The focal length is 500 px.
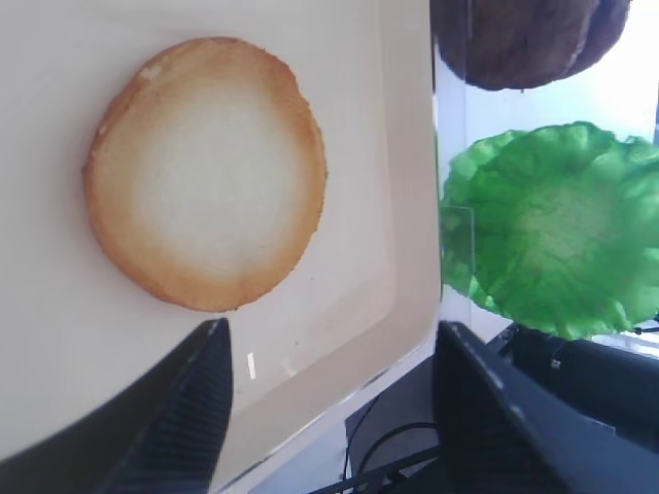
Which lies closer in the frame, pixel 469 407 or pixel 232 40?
pixel 469 407

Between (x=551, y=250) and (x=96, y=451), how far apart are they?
26.3 centimetres

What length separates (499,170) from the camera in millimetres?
279

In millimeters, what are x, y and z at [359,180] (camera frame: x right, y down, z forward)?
(14, -22, 250)

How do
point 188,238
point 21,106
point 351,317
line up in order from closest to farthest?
point 21,106 → point 188,238 → point 351,317

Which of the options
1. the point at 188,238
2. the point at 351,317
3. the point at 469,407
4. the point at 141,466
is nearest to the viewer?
the point at 141,466

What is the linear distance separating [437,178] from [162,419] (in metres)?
0.203

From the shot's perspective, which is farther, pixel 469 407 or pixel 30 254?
pixel 30 254

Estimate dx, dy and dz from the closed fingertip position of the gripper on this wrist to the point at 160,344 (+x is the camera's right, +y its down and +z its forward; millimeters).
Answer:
(-66, 17, 70)

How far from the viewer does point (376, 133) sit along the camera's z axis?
0.252 meters

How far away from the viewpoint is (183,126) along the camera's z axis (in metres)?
0.166

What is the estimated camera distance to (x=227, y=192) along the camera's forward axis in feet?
0.595

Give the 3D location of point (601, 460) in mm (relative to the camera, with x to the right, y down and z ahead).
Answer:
(34, 30, 64)

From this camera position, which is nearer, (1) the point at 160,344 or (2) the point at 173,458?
(2) the point at 173,458

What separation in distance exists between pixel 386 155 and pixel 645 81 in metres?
0.410

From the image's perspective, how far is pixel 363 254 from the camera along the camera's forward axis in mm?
263

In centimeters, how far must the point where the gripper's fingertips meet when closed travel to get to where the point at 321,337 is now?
13.3

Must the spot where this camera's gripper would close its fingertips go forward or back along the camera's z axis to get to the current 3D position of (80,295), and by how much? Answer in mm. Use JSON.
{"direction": "forward", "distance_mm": 48}

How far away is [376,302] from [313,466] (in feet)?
1.167

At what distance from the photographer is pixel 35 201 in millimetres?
155

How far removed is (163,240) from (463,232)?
0.579 feet

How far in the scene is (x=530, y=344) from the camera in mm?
456

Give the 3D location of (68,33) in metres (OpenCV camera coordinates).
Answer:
(-0.079, -0.057, 0.152)

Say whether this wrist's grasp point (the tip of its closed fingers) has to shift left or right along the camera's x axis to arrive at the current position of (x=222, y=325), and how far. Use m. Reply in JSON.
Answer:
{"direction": "left", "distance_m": 0.025}

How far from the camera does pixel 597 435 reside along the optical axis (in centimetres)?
7.1

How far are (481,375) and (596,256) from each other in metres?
0.212

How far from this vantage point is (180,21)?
17.4 cm
